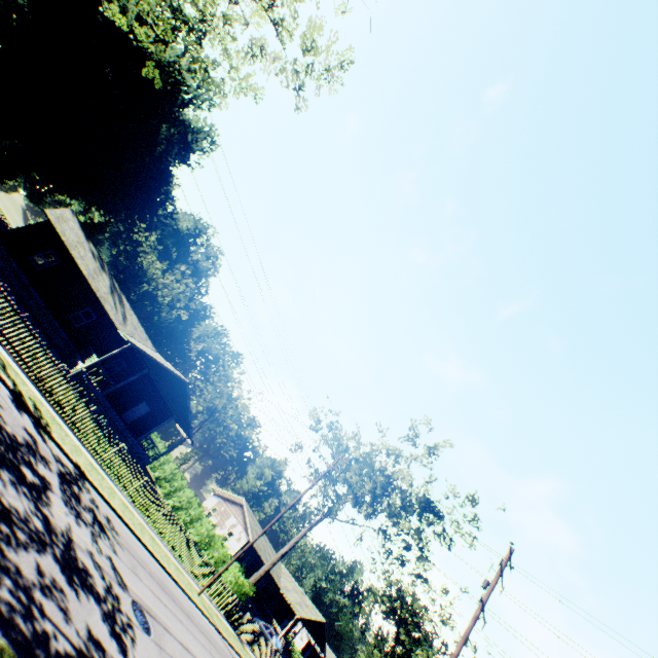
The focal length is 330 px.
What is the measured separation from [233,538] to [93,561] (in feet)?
121

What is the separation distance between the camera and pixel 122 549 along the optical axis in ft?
38.4

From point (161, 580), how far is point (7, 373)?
10337 millimetres

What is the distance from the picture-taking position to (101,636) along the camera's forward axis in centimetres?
693

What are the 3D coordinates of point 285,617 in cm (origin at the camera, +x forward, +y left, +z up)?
(4581, 608, -4016)

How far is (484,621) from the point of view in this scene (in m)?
13.9

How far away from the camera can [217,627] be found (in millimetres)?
18203

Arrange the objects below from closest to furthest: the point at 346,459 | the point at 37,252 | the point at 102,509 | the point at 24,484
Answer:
the point at 24,484 < the point at 102,509 < the point at 37,252 < the point at 346,459

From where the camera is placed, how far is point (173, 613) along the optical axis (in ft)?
41.4

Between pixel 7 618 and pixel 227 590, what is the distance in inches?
888

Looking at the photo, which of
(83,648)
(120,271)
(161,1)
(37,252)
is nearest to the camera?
(83,648)

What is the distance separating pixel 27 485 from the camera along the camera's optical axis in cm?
798

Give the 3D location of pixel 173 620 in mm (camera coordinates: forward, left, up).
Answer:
(12094, 5726, -10714)

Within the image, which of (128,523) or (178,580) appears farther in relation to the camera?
(178,580)

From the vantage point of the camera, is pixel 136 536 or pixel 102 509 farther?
pixel 136 536

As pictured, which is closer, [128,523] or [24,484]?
[24,484]

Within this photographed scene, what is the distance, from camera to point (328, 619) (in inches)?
3091

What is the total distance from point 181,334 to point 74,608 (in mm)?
77777

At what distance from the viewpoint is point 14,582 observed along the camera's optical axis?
5508 millimetres

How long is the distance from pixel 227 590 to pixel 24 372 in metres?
19.5

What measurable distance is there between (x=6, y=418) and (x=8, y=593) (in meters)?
5.95

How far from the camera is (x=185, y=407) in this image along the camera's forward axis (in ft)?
96.4

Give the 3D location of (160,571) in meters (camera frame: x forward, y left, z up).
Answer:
(14.81, 7.57, -10.90)
